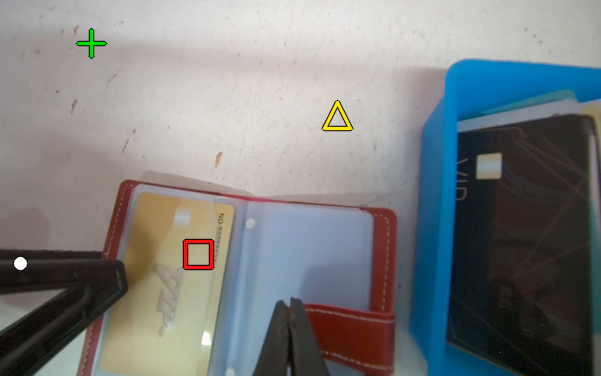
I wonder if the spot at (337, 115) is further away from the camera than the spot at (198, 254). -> yes
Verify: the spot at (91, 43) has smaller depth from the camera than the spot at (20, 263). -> no
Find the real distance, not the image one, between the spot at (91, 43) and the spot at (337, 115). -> The 3D distance between the spot at (91, 43) and the spot at (337, 115) comes to 197 mm.
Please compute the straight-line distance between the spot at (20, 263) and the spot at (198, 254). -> Between the spot at (20, 263) and the spot at (198, 254), the distance is 63 mm.
